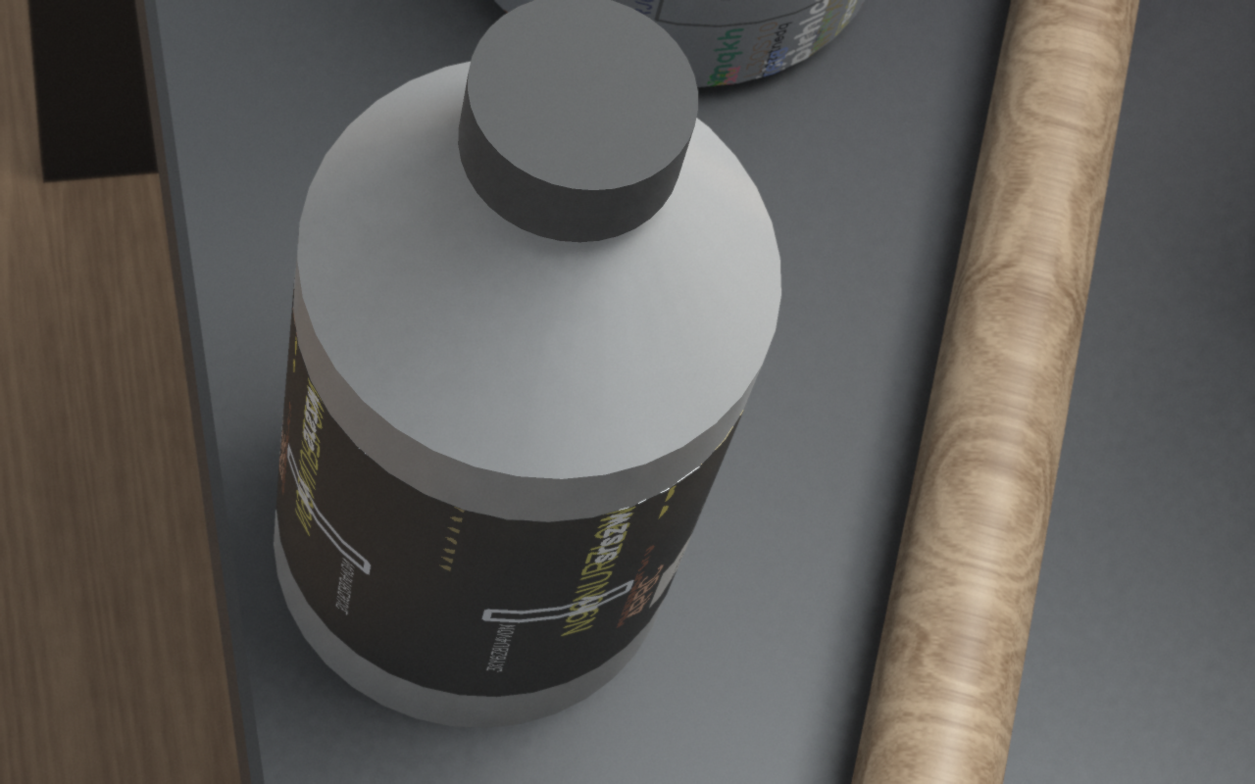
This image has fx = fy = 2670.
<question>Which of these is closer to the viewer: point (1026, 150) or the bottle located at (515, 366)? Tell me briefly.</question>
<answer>Closer: the bottle located at (515, 366)</answer>
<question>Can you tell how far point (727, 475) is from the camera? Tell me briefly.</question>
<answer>It's about 18.9 in away.</answer>
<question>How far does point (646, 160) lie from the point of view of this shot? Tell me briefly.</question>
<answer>Looks like 13.4 in.</answer>
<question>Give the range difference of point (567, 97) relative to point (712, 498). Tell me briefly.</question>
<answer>I'd say -5.4 in.</answer>
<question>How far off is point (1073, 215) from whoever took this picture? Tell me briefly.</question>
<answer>About 19.2 in from the camera.</answer>
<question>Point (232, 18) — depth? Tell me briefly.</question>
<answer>20.1 in.</answer>
